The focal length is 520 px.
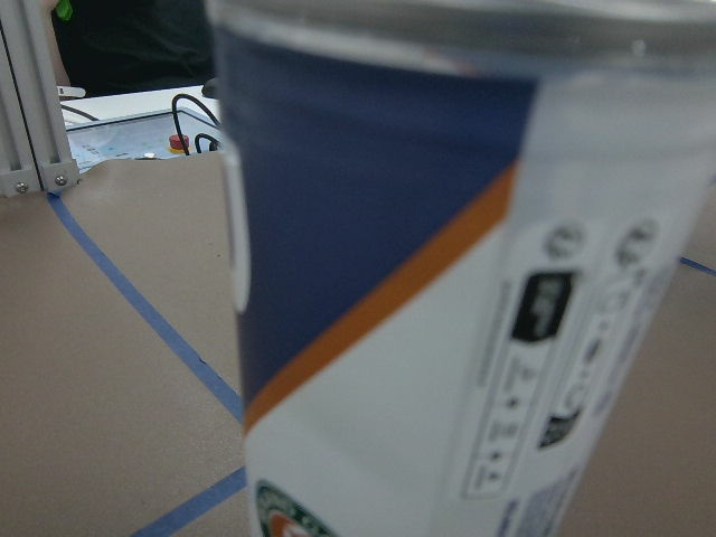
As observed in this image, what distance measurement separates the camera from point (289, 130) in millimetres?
134

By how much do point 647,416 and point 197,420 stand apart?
0.251 m

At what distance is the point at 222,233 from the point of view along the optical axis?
44.4 centimetres

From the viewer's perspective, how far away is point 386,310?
4.61 inches

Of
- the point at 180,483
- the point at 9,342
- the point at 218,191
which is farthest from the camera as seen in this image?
the point at 218,191

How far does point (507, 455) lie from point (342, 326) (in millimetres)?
58

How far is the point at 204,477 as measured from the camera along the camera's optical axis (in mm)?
243

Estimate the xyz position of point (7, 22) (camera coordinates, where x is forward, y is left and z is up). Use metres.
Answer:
(0.406, 0.277, 0.195)

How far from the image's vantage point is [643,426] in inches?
11.42

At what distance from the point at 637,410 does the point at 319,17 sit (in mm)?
273

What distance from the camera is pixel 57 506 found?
225 millimetres

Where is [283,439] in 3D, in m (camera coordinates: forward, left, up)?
(0.139, 0.020, -0.045)

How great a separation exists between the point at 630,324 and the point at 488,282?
2.93 inches

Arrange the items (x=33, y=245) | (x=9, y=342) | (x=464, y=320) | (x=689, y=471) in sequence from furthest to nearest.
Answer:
(x=33, y=245)
(x=9, y=342)
(x=689, y=471)
(x=464, y=320)

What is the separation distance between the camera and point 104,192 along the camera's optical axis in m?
0.490

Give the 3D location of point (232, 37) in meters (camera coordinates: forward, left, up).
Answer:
(0.168, 0.041, 0.076)

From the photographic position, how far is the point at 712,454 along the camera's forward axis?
0.276m

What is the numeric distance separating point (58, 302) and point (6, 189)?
0.591 ft

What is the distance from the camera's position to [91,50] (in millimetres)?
1340

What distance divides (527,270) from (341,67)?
73 millimetres

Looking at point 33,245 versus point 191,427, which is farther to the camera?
point 33,245

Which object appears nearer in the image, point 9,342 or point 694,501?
point 694,501

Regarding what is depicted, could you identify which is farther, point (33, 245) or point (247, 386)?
point (33, 245)
